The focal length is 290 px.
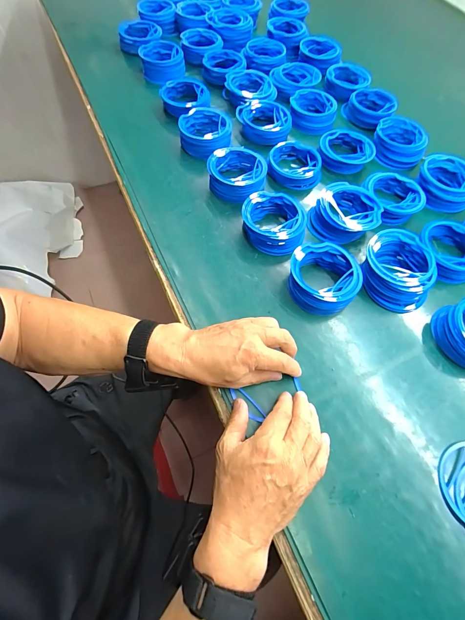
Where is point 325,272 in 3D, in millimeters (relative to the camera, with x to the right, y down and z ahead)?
(144, -58, 452)

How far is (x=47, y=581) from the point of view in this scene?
22.9 cm

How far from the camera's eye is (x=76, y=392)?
0.531m

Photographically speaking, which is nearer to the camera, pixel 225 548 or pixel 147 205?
pixel 225 548

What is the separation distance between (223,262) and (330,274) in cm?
16.7

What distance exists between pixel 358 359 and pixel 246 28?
2.744ft

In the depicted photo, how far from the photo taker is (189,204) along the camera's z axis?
0.498 metres

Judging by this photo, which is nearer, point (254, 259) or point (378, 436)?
point (378, 436)

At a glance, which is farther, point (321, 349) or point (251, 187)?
point (251, 187)

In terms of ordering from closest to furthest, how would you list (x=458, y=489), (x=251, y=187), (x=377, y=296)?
(x=458, y=489), (x=377, y=296), (x=251, y=187)

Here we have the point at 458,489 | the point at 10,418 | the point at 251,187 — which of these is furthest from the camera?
the point at 251,187

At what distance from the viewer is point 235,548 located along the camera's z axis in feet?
0.846

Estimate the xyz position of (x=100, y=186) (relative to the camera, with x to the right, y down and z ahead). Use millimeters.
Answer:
(-671, -629, 1488)

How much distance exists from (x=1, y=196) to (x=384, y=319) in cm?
154.4

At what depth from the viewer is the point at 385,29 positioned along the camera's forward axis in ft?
4.119

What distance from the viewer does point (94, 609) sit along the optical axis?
33.5 centimetres

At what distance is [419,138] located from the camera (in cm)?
58.2

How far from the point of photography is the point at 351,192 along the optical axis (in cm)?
50.7

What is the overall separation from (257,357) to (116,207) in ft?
4.609

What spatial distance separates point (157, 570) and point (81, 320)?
1.333ft

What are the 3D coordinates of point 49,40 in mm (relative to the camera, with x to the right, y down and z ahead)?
(-598, -882, 958)

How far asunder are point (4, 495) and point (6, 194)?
147.7 cm

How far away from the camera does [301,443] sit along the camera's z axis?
11.88 inches
